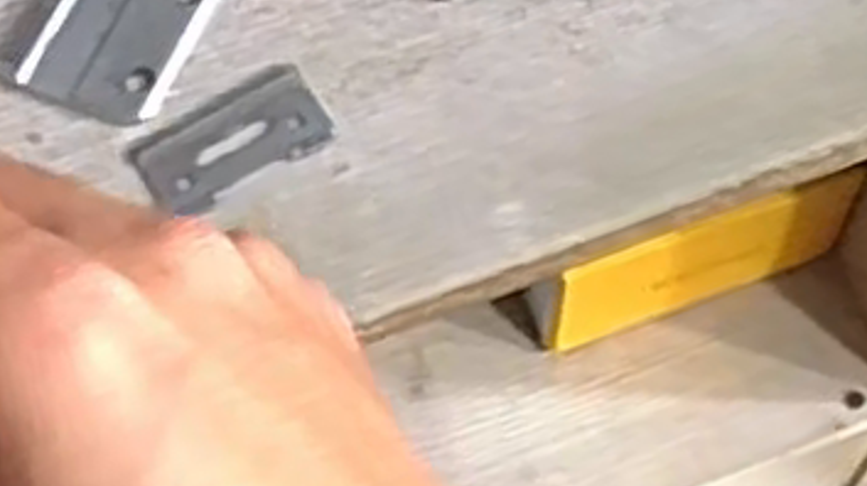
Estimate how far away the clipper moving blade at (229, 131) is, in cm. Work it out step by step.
Edge pixels: (146, 190), (317, 95)
Real span ≈ 4.3 cm
Apparent span = √((317 − 146)² + (190 − 95)²) = 196 px
Focal length ≈ 1680 px
Depth = focal length × real span ÷ apparent span = 1680 × 4.3 ÷ 196 = 36.9 cm
